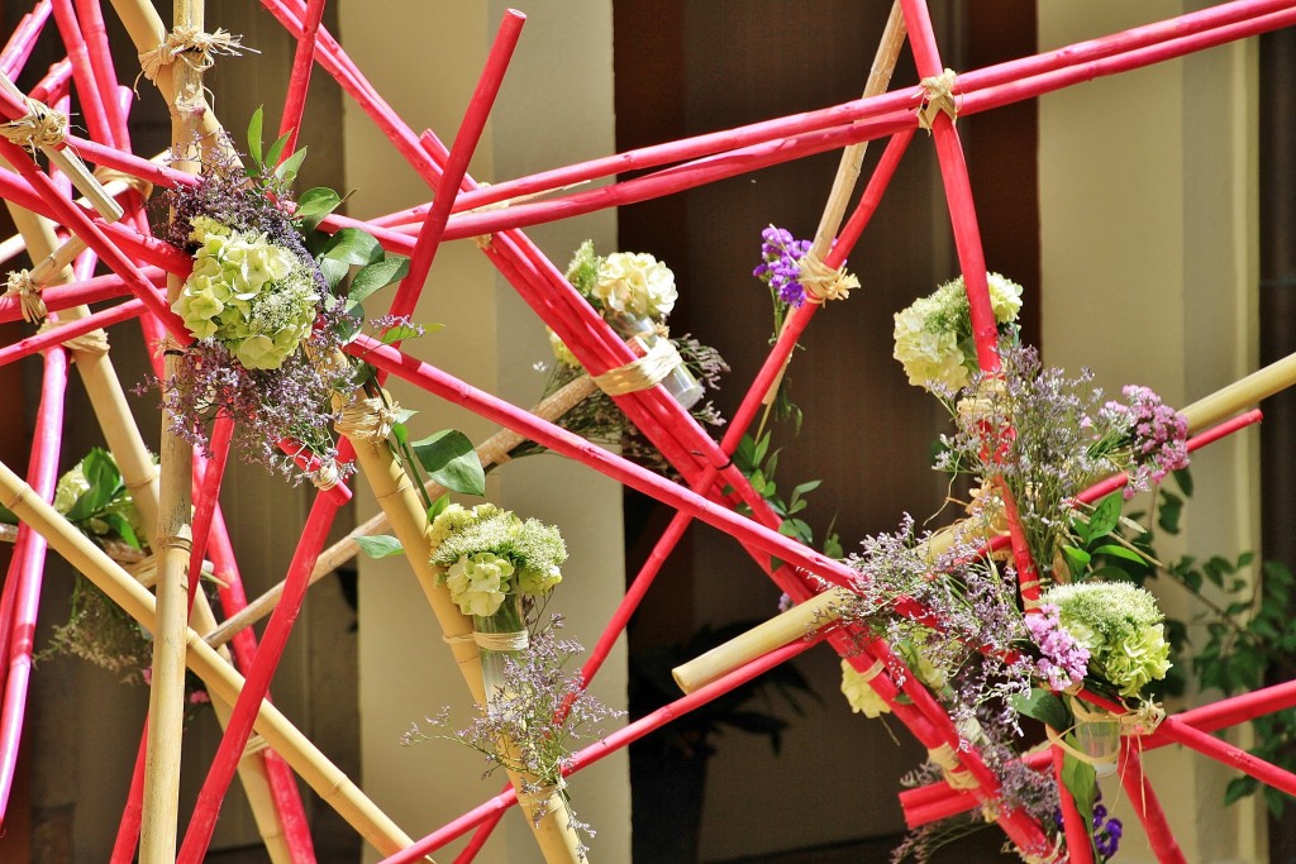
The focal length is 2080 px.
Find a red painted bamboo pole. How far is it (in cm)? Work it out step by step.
Pixel: (457, 162)
Edges: (398, 315), (515, 9)
Apparent size = sqrt((515 - 398)**2 + (315 - 9)**2) = 328 px
True size ~ 32.0 cm
Depth = focal length * true size / apparent size = 2080 * 32.0 / 328 = 202.9 cm
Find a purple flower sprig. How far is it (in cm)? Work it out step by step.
Pixel: (1057, 649)
Edges: (1039, 607), (1072, 686)
Apparent size = sqrt((1072 - 1039)**2 + (686 - 607)**2) = 86 px
True size ~ 8.6 cm
Depth = focal length * true size / apparent size = 2080 * 8.6 / 86 = 208.0 cm
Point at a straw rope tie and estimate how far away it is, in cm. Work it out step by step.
Pixel: (190, 51)
Edges: (141, 61), (241, 38)
Apparent size = sqrt((241 - 141)**2 + (61 - 38)**2) = 103 px
True size ~ 10.1 cm
Depth = focal length * true size / apparent size = 2080 * 10.1 / 103 = 204.0 cm
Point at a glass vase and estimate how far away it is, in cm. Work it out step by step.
Pixel: (499, 645)
Edges: (487, 710), (508, 595)
Apparent size = sqrt((508 - 487)**2 + (710 - 595)**2) = 117 px
True size ~ 12.4 cm
Depth = focal length * true size / apparent size = 2080 * 12.4 / 117 = 220.4 cm
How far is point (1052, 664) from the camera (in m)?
2.12
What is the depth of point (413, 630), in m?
3.14
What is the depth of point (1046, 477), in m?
2.18
